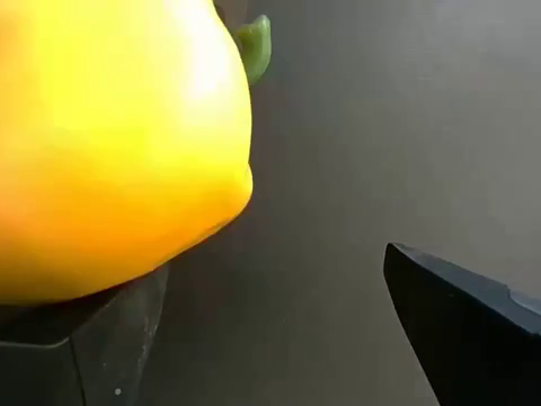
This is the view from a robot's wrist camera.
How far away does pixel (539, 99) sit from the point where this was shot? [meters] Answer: around 0.207 meters
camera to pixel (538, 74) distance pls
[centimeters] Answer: around 21.2 centimeters
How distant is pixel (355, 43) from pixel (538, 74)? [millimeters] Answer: around 117 millimeters
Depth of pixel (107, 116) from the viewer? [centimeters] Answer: around 5.9 centimeters
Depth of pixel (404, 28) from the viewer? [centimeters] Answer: around 18.6 centimeters
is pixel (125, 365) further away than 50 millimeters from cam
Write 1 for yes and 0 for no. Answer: 1
